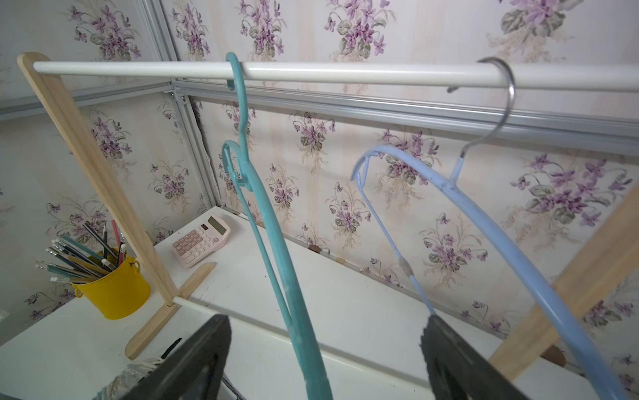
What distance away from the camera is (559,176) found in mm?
324

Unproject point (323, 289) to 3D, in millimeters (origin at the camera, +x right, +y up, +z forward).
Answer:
(5, -201, 539)

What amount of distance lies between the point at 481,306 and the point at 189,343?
22.80 inches

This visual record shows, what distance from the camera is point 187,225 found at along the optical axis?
727mm

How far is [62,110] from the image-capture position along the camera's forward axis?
0.291 metres

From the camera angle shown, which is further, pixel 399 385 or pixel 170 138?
pixel 170 138

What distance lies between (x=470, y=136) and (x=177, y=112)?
751 mm

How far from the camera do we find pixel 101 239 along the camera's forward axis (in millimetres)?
476

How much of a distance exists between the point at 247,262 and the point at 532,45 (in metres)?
0.663

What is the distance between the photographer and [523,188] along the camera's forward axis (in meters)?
0.354

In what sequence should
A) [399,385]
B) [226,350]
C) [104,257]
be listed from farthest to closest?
[104,257]
[399,385]
[226,350]

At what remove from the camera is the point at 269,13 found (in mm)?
441

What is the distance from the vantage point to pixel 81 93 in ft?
1.591

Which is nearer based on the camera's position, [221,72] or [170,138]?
[221,72]

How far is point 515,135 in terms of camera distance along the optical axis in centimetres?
29.4

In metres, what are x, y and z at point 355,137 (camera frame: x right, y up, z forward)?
(0.071, 0.120, 0.464)

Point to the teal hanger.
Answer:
[291, 277]

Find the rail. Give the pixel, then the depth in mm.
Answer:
[310, 74], 171 mm

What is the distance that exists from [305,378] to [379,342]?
42.0 centimetres
